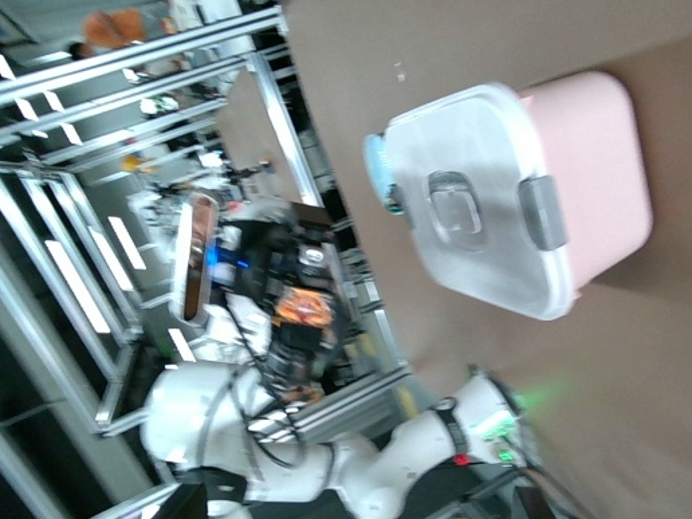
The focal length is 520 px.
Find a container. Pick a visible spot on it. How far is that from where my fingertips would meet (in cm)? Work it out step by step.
Where the fingertips would meet: pixel (366, 498), depth ≈ 16.4 cm
Container: pixel (512, 196), depth ≈ 47.5 cm
Forward = object depth − fingertip depth = 47.5 − 16.4 = 31.1 cm
Right of the fingertips ≈ 11.4 cm
Down from the fingertips ≈ -16.3 cm
Distance = √(forward² + right² + down²) = √(31.1² + 11.4² + (-16.3)²) = 36.9 cm
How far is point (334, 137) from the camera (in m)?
1.427
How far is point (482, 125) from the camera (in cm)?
47.2
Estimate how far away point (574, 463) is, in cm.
93.5
